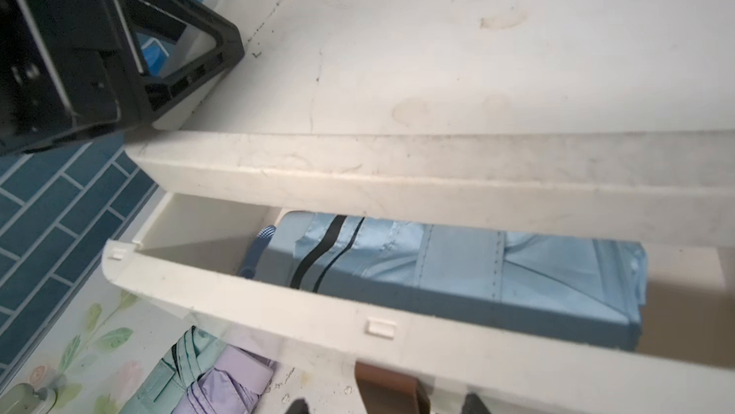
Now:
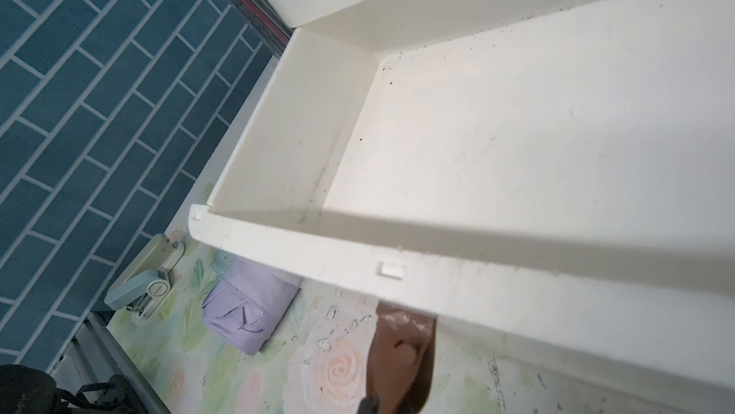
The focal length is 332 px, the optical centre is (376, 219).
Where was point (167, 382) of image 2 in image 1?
out of view
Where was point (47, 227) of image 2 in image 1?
out of view
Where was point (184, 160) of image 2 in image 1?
[58, 262]
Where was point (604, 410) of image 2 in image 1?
out of view
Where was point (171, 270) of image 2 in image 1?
out of view
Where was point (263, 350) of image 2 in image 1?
out of view
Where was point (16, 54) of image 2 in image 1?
out of view
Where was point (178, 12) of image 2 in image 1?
hidden
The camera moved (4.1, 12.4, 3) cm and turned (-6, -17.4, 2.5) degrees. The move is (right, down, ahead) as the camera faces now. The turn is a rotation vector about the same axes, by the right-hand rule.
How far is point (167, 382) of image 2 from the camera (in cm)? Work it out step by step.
Match in image 1: out of view, so can't triangulate
Estimated depth ≈ 36.6 cm
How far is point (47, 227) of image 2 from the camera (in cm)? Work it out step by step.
Match in image 1: out of view, so can't triangulate
Estimated depth ≈ 49.5 cm
